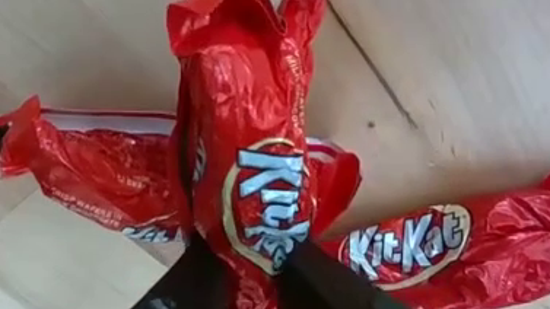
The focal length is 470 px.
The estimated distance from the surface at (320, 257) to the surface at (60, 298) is 0.110 m.
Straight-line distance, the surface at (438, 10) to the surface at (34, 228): 0.125 m.
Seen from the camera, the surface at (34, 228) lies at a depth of 0.138 m.
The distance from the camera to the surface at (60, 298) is 0.156 m.
